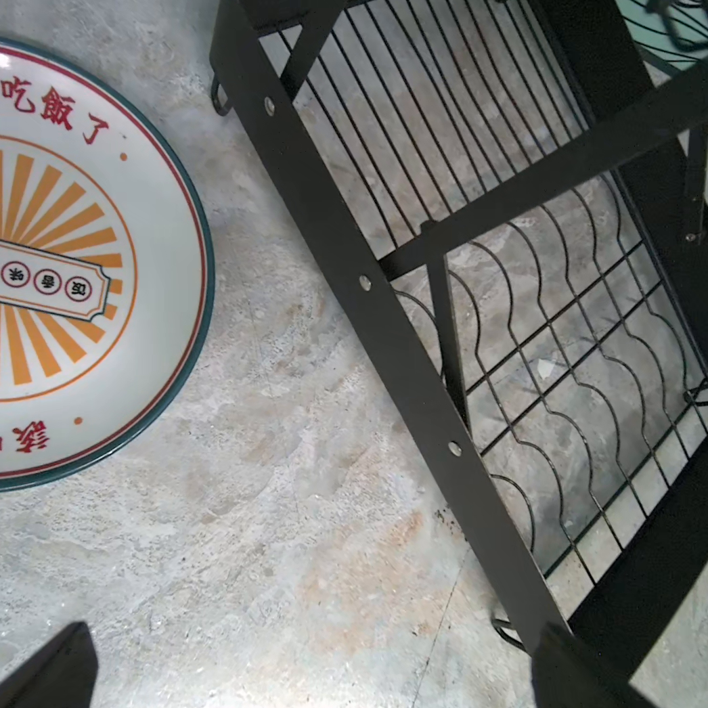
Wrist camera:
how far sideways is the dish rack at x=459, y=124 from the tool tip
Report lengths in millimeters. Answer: right 111 millimeters
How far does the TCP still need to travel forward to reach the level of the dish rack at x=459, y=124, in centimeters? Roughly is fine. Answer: approximately 31 centimeters
